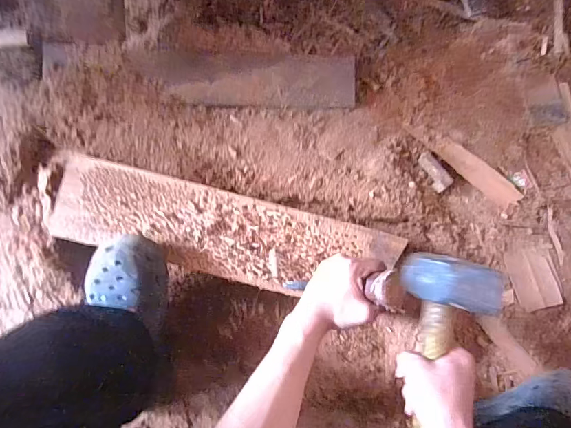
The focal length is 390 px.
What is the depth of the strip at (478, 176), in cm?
70.2
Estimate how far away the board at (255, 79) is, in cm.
63.3
